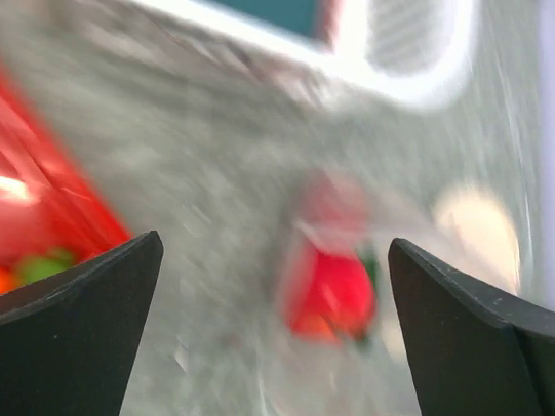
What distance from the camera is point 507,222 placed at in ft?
1.976

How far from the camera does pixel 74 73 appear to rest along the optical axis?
1.152 feet

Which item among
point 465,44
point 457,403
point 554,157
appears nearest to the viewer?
point 457,403

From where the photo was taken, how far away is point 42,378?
0.269 ft

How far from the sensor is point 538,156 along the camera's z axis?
67.7 cm

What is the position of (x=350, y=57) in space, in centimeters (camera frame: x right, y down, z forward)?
(8.6, -17.7, 46.4)

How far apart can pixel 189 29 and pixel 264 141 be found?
0.531ft

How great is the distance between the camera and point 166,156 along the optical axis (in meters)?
0.385

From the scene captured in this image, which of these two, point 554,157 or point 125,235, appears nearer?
point 125,235

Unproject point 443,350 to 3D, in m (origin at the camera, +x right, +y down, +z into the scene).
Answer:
(0.040, 0.034, 0.095)

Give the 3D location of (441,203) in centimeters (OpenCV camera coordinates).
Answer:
(22.7, -0.6, 54.7)

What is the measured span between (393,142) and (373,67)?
5.05 inches

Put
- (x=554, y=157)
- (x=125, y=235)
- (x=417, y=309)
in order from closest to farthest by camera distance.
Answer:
(x=417, y=309) → (x=125, y=235) → (x=554, y=157)

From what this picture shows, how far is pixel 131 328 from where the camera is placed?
12.6 centimetres

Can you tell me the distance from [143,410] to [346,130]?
14.33 inches

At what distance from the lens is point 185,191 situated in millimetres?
392

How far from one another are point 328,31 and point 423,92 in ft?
0.401

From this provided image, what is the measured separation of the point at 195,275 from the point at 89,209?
138 mm

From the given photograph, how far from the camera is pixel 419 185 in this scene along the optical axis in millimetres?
538

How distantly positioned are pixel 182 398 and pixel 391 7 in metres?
0.451

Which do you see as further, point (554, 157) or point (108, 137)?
point (554, 157)

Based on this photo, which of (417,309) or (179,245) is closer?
(417,309)

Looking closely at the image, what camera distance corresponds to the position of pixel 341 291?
327 mm
